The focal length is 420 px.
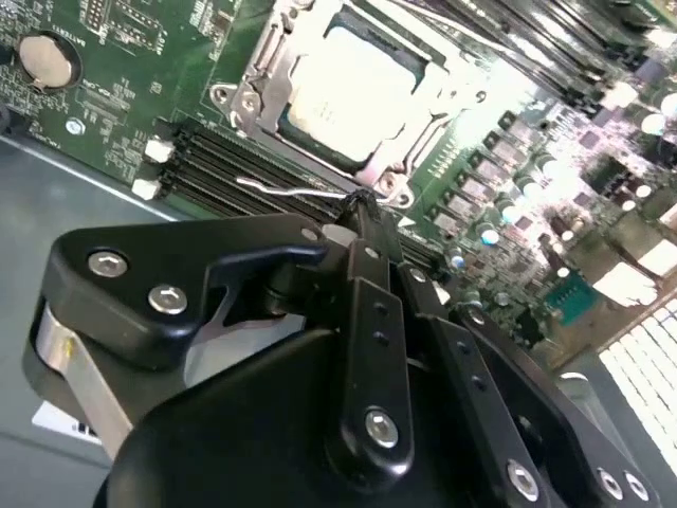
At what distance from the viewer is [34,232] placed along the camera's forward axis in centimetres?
19.1

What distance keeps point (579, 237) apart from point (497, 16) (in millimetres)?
116

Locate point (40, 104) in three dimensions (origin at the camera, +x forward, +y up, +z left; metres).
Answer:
(0.183, 0.065, 0.131)

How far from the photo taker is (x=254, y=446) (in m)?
0.06

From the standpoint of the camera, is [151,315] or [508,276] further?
[508,276]

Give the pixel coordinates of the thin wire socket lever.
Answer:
(291, 191)

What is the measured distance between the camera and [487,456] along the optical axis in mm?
68

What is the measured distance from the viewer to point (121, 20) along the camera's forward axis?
0.17 metres

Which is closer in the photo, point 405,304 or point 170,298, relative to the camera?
point 170,298

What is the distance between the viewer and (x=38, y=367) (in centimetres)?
8.1

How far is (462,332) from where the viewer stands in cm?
10.3

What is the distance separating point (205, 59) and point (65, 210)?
9.1 centimetres

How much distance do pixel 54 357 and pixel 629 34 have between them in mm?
206

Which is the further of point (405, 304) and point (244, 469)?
point (405, 304)

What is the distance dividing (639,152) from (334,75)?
0.462ft

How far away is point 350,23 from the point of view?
15.8 cm

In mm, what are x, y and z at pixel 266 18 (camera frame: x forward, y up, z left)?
(162, 91, 28)

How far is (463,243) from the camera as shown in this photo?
216mm

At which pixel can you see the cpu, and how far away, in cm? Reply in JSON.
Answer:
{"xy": [354, 86], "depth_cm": 16.7}
